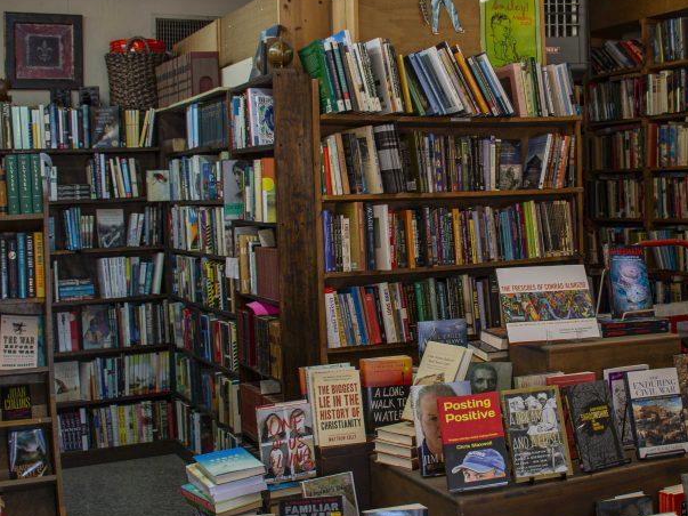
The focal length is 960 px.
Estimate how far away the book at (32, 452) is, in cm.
421.1
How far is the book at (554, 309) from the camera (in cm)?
322.5
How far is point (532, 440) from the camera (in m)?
2.658
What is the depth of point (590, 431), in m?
2.748
